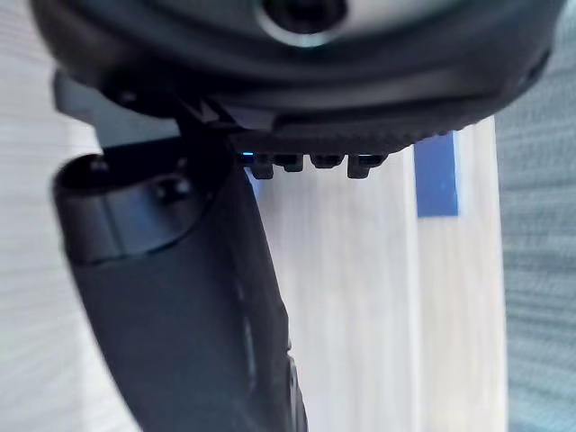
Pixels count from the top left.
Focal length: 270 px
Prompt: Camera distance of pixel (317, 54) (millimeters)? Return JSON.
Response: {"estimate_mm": 47}

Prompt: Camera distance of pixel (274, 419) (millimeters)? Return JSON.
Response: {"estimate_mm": 75}

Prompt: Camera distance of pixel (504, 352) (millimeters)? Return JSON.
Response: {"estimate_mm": 473}

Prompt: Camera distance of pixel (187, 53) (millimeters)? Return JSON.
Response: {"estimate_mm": 44}

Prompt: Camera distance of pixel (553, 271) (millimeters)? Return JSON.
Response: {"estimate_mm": 469}

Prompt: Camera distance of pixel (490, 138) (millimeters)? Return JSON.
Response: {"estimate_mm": 489}

